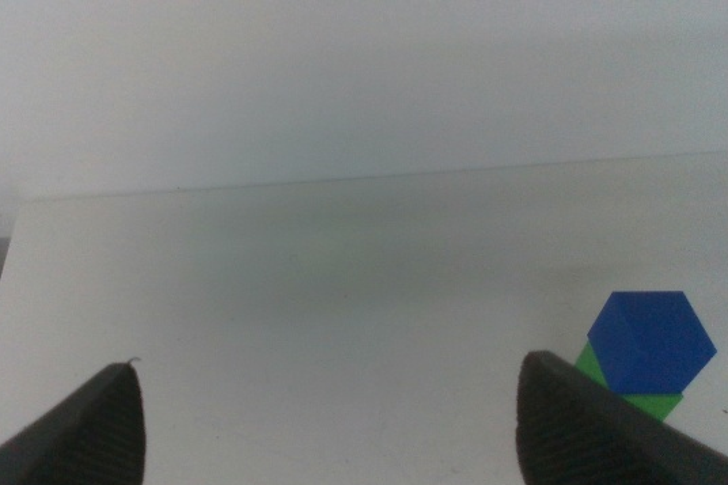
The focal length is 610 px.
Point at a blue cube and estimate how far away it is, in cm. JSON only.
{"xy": [649, 338], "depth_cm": 39.2}
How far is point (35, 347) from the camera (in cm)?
56.0
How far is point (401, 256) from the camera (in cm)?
64.3
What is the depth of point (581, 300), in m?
0.606
